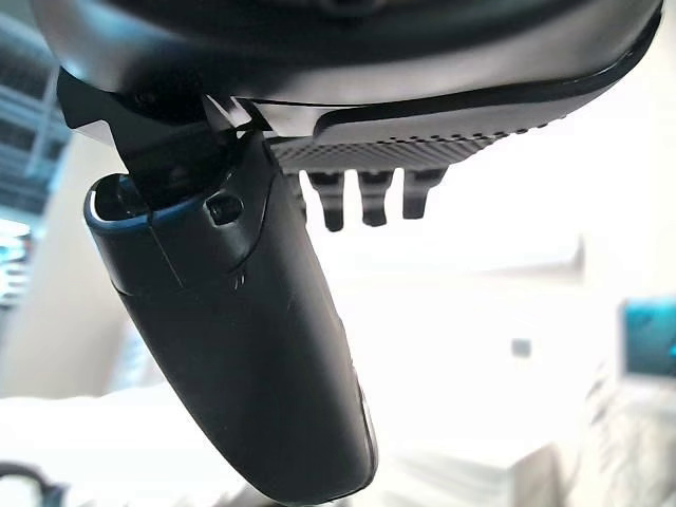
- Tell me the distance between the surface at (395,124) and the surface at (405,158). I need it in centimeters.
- 2.0 centimeters.
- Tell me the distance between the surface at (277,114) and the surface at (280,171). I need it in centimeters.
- 1.8 centimeters.
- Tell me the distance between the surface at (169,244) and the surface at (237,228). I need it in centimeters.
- 1.4 centimeters.
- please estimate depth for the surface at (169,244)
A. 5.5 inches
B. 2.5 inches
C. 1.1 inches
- B
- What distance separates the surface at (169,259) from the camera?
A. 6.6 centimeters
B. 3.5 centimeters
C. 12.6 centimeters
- A
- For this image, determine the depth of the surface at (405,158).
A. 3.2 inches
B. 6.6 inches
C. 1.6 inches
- A
